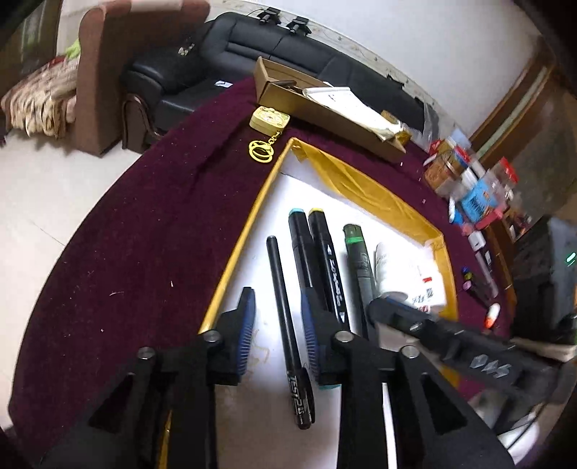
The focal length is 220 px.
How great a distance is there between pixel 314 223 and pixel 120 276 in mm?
156

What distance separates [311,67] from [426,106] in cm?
85.6

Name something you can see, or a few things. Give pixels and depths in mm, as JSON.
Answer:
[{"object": "thin black pen", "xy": [289, 325], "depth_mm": 138}]

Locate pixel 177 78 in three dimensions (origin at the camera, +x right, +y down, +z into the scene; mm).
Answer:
(-506, -802, 827)

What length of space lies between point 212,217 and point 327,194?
0.13 metres

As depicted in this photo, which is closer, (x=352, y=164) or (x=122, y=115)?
(x=352, y=164)

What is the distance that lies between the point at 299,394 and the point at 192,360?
83 mm

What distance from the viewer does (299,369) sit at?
122mm

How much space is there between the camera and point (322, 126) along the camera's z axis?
1.037 feet

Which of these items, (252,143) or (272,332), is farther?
(252,143)

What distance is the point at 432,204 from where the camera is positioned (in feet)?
1.31

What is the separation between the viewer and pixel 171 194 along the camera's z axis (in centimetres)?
16.0

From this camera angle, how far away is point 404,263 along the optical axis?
19.5cm

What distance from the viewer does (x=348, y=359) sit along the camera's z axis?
0.218ft

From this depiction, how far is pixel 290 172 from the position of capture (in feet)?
0.74

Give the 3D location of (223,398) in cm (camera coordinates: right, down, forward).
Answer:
(-3.2, 9.4, 10.3)

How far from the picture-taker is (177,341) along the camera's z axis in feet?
0.37

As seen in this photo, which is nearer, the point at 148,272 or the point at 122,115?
the point at 148,272
